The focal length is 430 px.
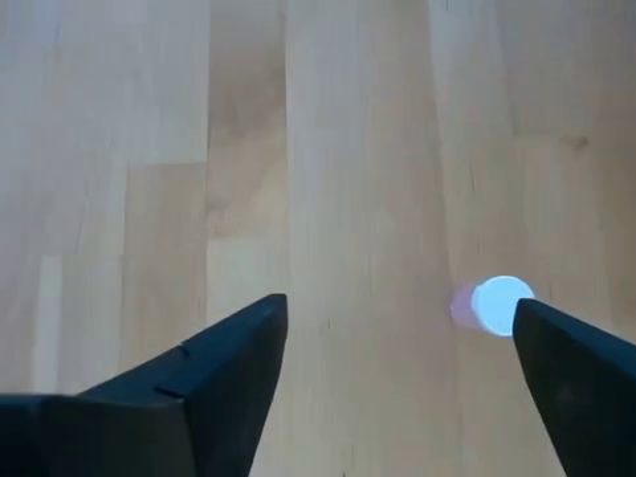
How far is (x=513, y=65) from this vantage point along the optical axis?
0.265 metres

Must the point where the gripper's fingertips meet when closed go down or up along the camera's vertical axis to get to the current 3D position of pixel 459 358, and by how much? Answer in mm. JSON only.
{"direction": "down", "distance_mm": 48}

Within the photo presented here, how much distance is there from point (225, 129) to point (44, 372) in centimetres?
16.9

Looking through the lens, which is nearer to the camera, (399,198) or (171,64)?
(399,198)

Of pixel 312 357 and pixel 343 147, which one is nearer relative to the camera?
pixel 312 357

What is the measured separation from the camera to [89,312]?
0.830 ft

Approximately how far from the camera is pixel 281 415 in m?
0.236

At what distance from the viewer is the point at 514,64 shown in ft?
0.868

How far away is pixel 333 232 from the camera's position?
0.253 metres

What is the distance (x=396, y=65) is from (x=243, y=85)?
0.097 metres

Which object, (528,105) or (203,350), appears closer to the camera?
(203,350)

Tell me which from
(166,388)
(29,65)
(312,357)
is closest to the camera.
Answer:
(166,388)

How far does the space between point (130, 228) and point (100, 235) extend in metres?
0.017

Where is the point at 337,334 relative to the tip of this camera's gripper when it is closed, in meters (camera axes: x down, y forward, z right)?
(0.034, 0.134, -0.010)

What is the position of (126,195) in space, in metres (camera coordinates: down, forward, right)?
(-0.025, 0.264, -0.111)

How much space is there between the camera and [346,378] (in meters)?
0.237

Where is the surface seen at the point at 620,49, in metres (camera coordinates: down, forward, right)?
(-0.125, 0.262, 0.200)

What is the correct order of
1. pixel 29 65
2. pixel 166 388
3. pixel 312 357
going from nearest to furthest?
pixel 166 388, pixel 312 357, pixel 29 65

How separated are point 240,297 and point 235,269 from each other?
0.016m

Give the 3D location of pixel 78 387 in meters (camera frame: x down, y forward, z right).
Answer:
(0.081, 0.246, -0.129)

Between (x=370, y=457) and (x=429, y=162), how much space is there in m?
0.172

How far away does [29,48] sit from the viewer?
0.285 meters

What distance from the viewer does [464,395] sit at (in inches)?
9.10

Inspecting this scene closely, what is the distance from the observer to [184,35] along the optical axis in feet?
0.922

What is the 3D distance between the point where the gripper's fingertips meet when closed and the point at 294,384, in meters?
0.148

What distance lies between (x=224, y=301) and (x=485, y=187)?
0.168 metres

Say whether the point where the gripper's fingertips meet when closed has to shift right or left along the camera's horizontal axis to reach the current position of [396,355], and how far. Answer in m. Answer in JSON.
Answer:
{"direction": "right", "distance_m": 0.023}
